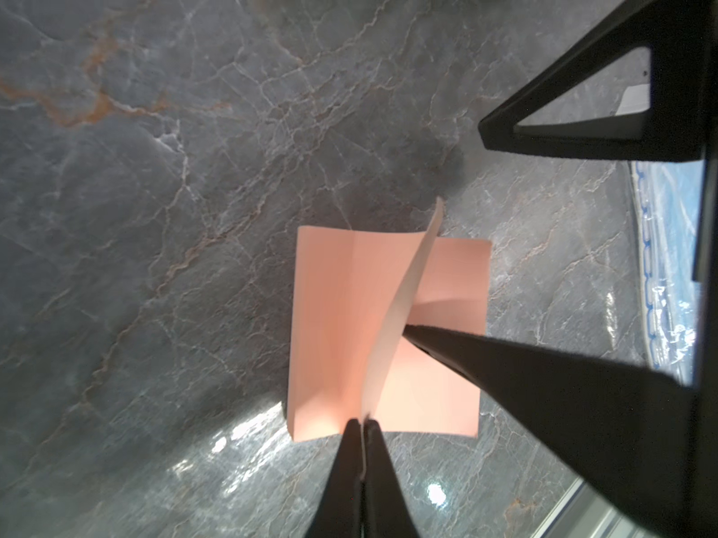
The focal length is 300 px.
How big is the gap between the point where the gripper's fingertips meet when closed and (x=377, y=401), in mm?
18

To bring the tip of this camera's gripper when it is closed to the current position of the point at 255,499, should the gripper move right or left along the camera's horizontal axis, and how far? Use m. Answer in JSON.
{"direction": "left", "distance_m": 0.041}

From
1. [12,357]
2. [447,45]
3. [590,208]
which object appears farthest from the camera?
[590,208]

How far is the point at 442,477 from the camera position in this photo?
15.9 cm

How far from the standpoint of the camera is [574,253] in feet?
0.64

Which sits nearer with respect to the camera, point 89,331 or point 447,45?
point 89,331

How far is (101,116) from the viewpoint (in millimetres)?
92

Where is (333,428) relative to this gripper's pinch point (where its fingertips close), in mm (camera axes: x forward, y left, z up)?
(29, 11, -12)

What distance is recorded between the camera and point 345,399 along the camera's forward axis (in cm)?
11.9

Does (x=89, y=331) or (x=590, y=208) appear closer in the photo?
(x=89, y=331)

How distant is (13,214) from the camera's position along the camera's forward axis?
0.09 metres

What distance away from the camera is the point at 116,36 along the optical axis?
0.304ft

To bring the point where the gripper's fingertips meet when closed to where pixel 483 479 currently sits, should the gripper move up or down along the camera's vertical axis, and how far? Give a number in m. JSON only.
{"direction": "down", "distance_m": 0.063}

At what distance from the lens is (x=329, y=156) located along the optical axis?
123 millimetres

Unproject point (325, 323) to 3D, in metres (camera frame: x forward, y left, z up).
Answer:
(0.119, 0.013, -0.020)

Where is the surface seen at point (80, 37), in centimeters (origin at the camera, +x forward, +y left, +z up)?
(8.9, 8.3, 6.5)

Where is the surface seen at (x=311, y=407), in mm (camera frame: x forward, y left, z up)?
(122, 19, -52)

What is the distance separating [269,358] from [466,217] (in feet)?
0.37

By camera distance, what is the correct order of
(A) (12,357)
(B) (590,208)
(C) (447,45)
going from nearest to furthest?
1. (A) (12,357)
2. (C) (447,45)
3. (B) (590,208)

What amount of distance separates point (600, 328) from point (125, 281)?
0.895 ft

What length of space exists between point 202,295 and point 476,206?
5.26 inches

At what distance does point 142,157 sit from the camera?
9.7 centimetres

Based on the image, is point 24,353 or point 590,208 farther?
point 590,208

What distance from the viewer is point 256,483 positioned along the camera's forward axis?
0.394 feet

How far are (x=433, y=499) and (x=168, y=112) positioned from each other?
20.0 cm

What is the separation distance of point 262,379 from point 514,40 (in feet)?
0.66

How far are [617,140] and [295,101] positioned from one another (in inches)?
5.15
